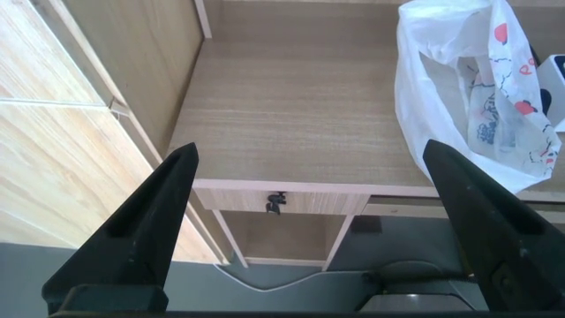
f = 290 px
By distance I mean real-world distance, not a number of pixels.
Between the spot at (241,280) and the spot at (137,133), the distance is 761 millimeters.
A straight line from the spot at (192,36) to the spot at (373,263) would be 926 millimeters long.
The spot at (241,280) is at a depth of 1024 millimeters.
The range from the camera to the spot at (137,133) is 409 millimeters.
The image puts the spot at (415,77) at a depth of 389 millimeters.
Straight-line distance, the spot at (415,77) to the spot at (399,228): 858 millimeters.
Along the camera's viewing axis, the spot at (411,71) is 399 millimeters out.
